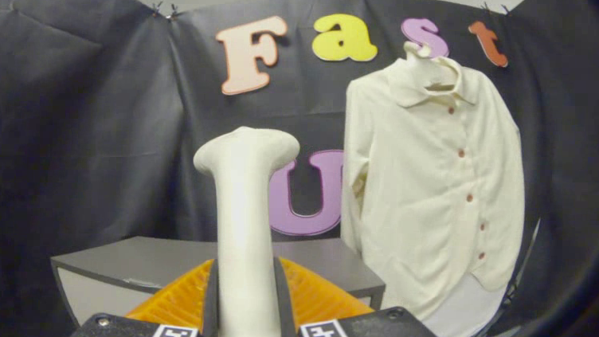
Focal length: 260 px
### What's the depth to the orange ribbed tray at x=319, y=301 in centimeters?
10.4 centimeters.

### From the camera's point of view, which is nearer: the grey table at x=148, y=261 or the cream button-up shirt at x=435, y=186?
The grey table.

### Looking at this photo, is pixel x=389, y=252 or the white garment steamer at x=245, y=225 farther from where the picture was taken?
Pixel x=389, y=252.

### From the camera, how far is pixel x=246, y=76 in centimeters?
81.8 centimeters.

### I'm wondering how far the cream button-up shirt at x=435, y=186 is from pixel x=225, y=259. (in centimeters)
44.0 centimeters.

